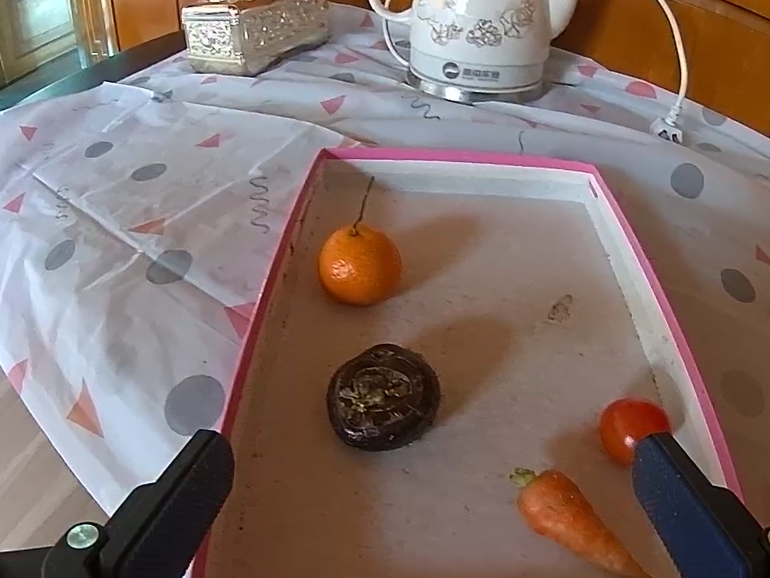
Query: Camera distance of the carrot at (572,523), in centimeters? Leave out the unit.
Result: 14.7
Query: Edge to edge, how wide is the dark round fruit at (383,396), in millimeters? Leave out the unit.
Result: 45
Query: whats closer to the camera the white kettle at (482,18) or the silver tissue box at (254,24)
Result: white kettle
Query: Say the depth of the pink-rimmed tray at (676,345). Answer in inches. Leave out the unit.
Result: 7.9
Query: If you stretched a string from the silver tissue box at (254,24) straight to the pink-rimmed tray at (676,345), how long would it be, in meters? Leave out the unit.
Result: 0.540
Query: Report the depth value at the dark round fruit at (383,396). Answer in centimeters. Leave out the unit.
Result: 17.5
